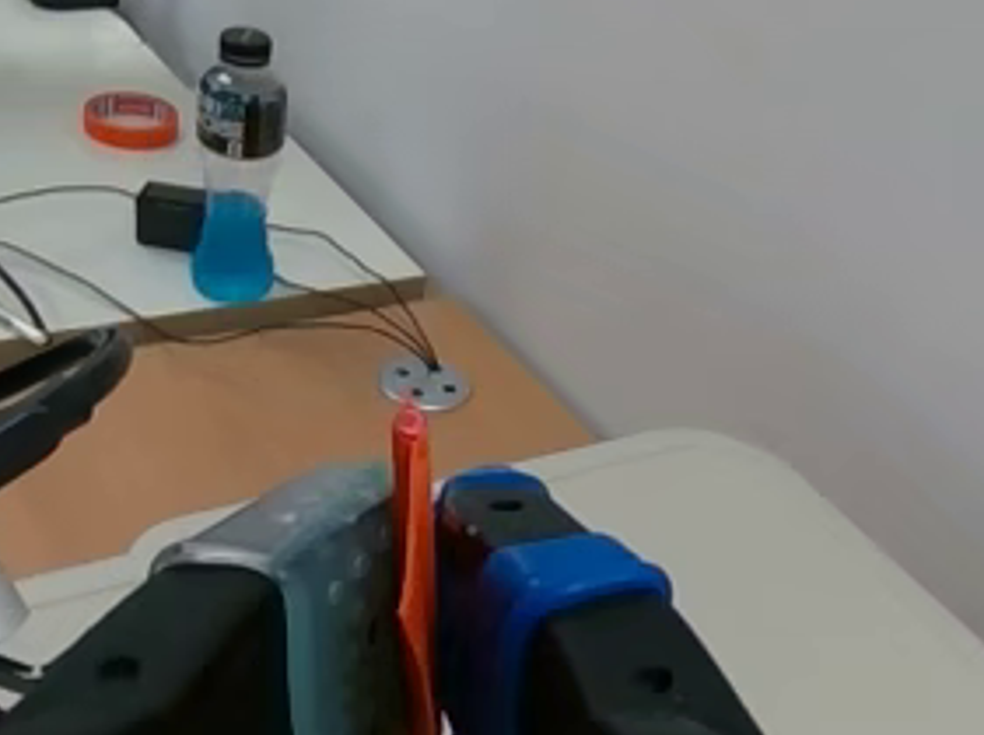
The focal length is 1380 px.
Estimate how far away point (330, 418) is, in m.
1.06
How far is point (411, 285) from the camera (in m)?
1.22
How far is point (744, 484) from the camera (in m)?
0.72
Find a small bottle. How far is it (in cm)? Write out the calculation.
Location: (239, 96)
Opposite edges: (237, 303), (243, 30)
Size in the image = √((243 - 237)² + (303 - 30)²) = 273 px
Actual size ≈ 22.4 cm
Depth = focal length · actual size / size in the image = 1380 · 22.4 / 273 = 113.2 cm
